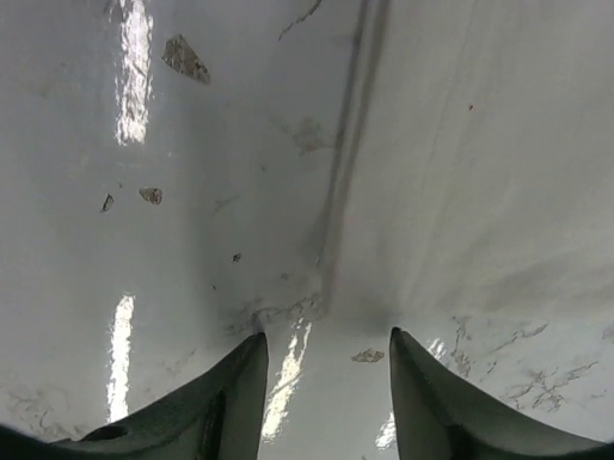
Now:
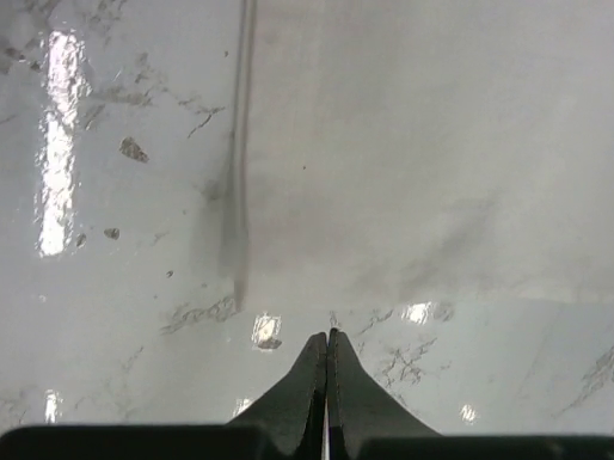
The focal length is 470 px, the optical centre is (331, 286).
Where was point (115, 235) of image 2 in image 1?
[156, 199]
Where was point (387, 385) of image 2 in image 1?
[514, 412]
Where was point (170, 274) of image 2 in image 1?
[236, 258]
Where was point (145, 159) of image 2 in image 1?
[204, 76]
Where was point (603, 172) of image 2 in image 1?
out of view
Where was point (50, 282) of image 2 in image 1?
[65, 260]
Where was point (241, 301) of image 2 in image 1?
[336, 300]
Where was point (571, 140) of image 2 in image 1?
out of view
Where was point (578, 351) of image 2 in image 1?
out of view
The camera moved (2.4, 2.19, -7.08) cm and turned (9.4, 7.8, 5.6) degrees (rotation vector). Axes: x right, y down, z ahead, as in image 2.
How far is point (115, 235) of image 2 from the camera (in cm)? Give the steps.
Same point in image 1: (156, 199)
Lens distortion: small
Without the rotation = (156, 199) rotated by (-9.4, -7.8, -5.6) degrees = (78, 296)
Parallax in y = 296 - 235 = 61 px
Pixels from centre = 296 - 286 = 10 px
Depth = (focal length * move down - pixels from centre * move ahead) / parallax = (470 * 2.19 - 10 * (-7.08)) / 61 = (1029.3 - (-70.8)) / 61 = 1100.1 / 61 = 18.0 cm
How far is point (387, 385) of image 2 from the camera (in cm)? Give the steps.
Same point in image 1: (514, 412)
Lens distortion: small
Without the rotation = (514, 412) rotated by (-9.4, -7.8, -5.6) degrees = (467, 475)
Parallax in y = 475 - 385 = 90 px
Pixels from centre = 475 - 286 = 189 px
Depth = (focal length * move down - pixels from centre * move ahead) / parallax = (470 * 2.19 - 189 * (-7.08)) / 90 = (1029.3 - (-1338.12)) / 90 = 2367.42 / 90 = 26.3 cm
